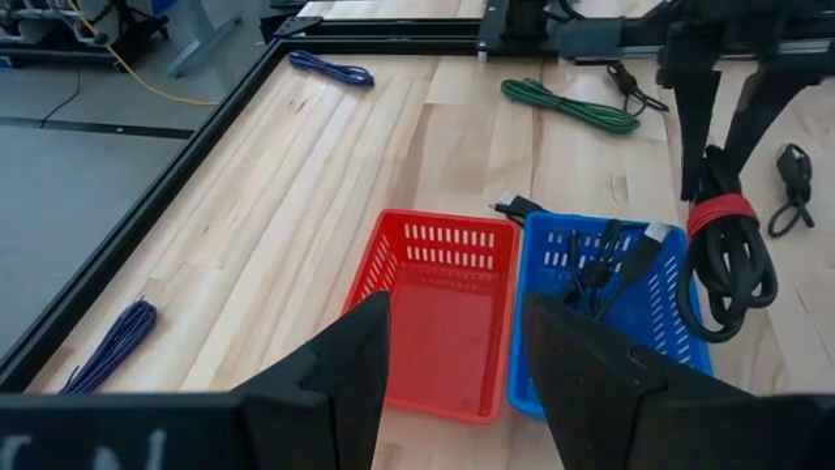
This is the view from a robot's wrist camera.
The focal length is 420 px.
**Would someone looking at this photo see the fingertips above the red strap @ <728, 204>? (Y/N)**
N.

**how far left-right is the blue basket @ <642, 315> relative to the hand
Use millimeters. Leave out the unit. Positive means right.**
161

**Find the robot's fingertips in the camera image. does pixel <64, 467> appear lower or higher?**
Lower.

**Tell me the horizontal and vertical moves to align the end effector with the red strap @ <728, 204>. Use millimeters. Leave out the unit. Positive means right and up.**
(140, 1)

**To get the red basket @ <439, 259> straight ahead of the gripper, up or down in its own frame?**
down

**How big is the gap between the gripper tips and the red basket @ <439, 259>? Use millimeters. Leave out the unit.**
261

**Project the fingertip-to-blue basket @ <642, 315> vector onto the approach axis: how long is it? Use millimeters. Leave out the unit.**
190

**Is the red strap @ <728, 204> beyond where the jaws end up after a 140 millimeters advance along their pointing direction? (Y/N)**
N.

